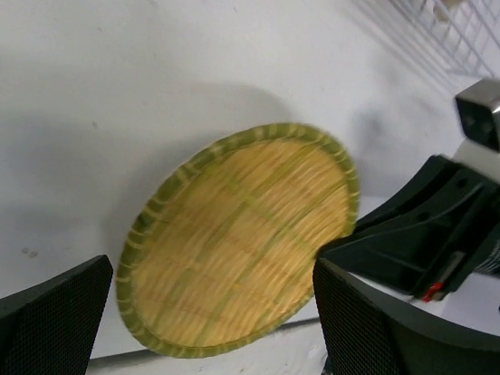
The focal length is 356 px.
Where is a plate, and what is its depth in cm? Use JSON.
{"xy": [239, 235], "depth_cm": 23.2}
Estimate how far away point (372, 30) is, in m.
0.313
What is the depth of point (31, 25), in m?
0.169
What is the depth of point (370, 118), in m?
0.355
